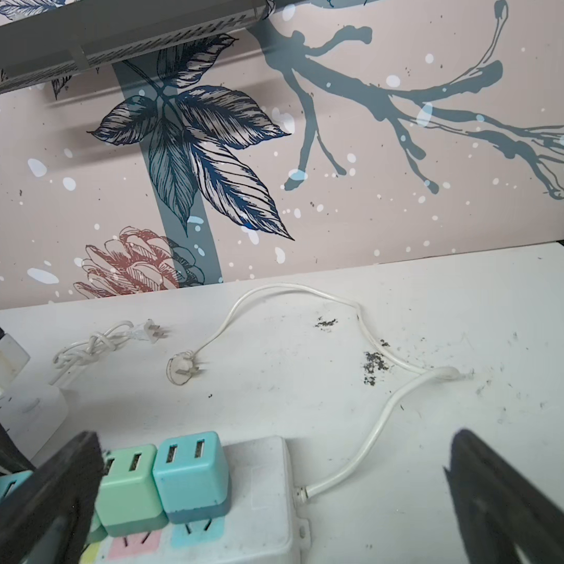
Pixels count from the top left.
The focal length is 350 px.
Q: How far in front of the end effector tip, along its axis, is the white power strip at (x=261, y=532), in cm? A rough figure will do. Format: JSON
A: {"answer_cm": 6}
Q: how much do we shift the wrist sideways to center the fingers on the teal plug at (x=191, y=465)
(Unit: cm) A rough figure will do. Format: JSON Use signs: + is right.
A: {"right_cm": -5}
Q: For alignment with the white power strip at (x=261, y=532), how should the TCP move sideways and vertically in the tool frame, in cm? A rough figure will do. Format: JSON Positive means right and up.
A: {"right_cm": -1, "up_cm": -16}
Q: Moving forward 10 centimeters along where it's aimed, does the hand stay short of the teal plug at (x=191, y=465)? Format: JSON
A: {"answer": false}
